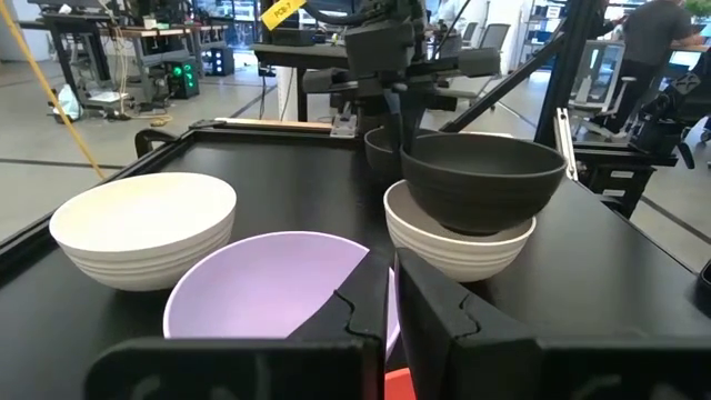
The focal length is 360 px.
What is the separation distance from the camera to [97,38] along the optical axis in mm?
3866

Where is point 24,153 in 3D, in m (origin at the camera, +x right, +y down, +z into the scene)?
(-2.663, -0.394, 2.843)

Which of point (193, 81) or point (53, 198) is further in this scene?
point (193, 81)

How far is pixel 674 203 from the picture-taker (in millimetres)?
2635

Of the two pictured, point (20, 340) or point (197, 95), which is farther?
point (197, 95)

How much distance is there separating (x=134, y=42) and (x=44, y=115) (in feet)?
3.964

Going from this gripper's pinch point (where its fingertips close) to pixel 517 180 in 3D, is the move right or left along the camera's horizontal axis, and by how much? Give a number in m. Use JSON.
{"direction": "right", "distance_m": 0.115}

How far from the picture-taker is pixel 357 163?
663 millimetres

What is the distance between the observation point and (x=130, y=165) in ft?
1.907

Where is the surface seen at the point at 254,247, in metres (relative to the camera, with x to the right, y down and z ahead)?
(-0.087, 0.037, 0.304)

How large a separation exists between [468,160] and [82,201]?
40.0cm

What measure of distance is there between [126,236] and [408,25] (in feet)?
1.119

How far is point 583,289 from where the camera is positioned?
1.229 feet

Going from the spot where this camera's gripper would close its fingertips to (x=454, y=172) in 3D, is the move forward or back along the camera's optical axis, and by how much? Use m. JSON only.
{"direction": "forward", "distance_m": 0.186}

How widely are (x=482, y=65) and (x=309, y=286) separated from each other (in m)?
0.240

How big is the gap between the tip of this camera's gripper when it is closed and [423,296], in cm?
3.5

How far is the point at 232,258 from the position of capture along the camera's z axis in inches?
11.51

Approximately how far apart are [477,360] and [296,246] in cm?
27.5

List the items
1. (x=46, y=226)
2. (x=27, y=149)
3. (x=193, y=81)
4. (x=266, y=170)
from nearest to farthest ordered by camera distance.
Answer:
1. (x=46, y=226)
2. (x=266, y=170)
3. (x=27, y=149)
4. (x=193, y=81)

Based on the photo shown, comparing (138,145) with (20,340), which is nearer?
(20,340)

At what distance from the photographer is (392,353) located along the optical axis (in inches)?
11.43

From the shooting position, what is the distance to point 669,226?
2.351 meters

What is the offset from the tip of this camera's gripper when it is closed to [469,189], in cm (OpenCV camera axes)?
(8.2, -3.0, 18.7)

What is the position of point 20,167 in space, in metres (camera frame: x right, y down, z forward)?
(-2.500, -0.266, 2.634)

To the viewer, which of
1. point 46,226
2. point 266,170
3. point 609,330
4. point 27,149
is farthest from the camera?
point 27,149

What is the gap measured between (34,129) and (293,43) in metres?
3.505

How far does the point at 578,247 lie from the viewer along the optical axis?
44.7cm
